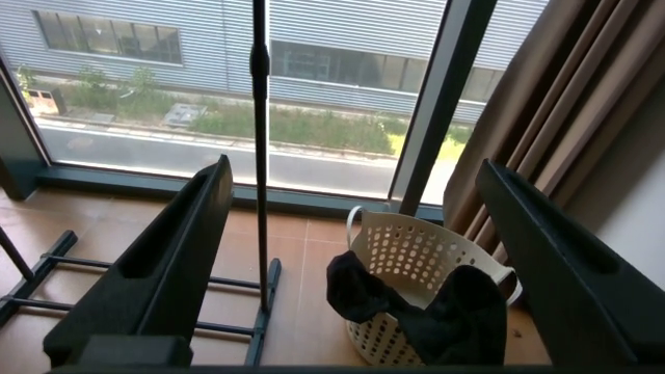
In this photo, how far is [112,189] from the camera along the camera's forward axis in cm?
114.9
